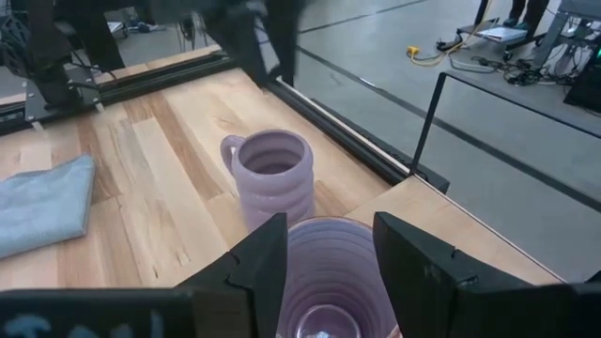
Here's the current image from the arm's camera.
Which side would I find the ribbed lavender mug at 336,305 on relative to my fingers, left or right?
Right.

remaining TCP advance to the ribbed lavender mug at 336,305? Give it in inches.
3.7 in.

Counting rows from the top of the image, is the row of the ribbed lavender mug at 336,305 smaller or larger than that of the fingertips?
Larger.

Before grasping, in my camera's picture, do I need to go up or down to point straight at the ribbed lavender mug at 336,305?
Down.

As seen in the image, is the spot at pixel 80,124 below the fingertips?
No.

